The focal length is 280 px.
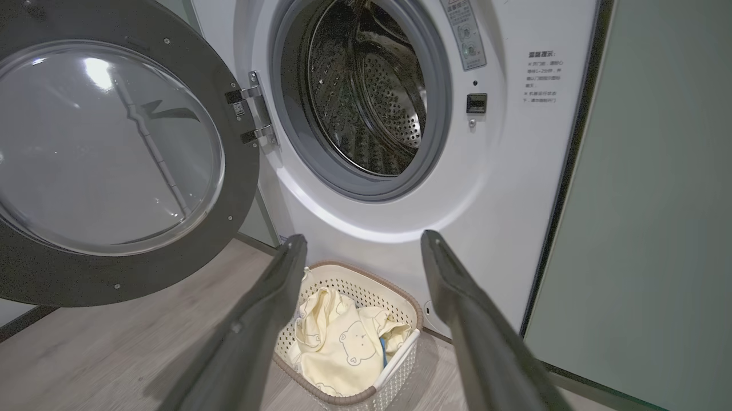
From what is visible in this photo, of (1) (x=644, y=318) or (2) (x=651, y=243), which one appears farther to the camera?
(1) (x=644, y=318)

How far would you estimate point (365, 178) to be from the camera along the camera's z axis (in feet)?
1.704

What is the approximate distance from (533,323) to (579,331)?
0.057 m

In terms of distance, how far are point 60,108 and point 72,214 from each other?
0.141m

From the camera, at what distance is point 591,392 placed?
426mm

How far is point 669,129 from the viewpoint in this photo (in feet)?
0.728

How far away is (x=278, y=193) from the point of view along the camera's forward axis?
652 mm

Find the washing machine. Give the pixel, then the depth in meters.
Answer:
(503, 189), 0.335 meters

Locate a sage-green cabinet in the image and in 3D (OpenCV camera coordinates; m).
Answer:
(657, 199), at (0.277, -0.007, 0.250)

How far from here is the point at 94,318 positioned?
0.816m

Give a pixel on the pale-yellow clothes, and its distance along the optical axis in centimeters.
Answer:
(338, 343), 50.5 centimeters

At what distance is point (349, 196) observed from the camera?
21.20 inches

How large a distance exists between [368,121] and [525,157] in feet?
0.816

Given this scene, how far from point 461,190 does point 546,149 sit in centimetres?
12.1

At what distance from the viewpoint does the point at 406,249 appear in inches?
19.32

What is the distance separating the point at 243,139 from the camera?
0.521 m

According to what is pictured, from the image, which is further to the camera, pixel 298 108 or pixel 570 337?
pixel 298 108

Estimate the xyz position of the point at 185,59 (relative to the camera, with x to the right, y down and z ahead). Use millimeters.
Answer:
(-272, -225, 415)

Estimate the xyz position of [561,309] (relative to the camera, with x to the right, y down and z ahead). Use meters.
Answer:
(0.269, 0.141, 0.372)

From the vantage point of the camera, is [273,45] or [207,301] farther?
[207,301]
